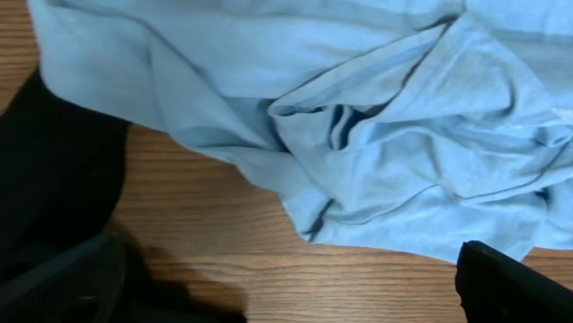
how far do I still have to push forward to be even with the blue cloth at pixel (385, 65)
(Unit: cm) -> 17 cm
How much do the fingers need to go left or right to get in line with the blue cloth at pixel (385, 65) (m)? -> right: 0.07 m
